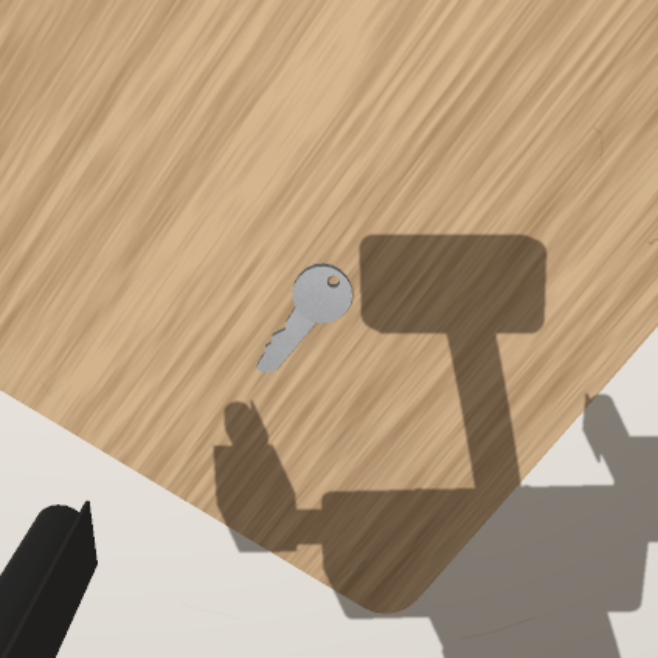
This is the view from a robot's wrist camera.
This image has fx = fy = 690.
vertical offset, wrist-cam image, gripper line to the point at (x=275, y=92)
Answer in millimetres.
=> Aligning the fingers with the point at (x=275, y=92), as seen in the wrist camera, takes a vertical move of 67 millimetres up.
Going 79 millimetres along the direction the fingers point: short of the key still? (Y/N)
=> Y.
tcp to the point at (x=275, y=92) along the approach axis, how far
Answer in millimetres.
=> The fingertips would come level with the point at (x=275, y=92) after a forward move of 105 millimetres.
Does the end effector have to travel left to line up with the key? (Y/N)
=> Y.
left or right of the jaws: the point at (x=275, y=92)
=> Measured against the claw, the point at (x=275, y=92) lies left.
